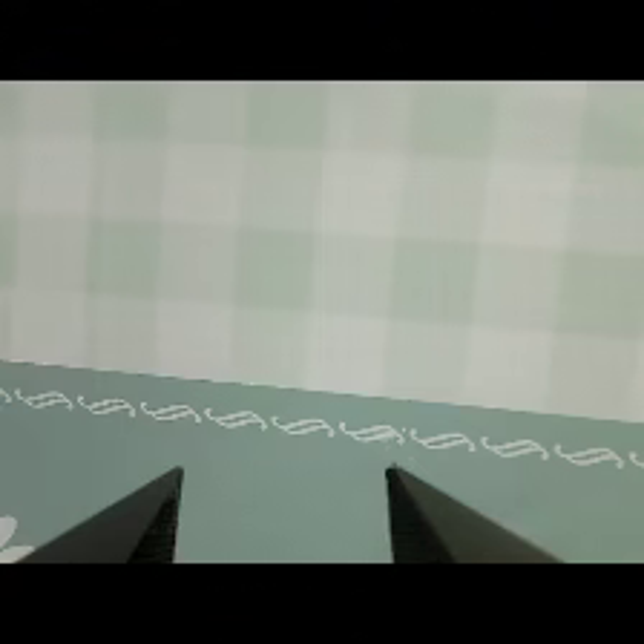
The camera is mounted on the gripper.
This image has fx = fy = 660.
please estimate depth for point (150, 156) 0.330 metres
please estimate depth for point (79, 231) 0.338 metres
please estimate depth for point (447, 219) 0.317 metres
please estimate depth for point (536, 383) 0.319 metres
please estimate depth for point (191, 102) 0.326 metres
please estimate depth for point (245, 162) 0.325 metres
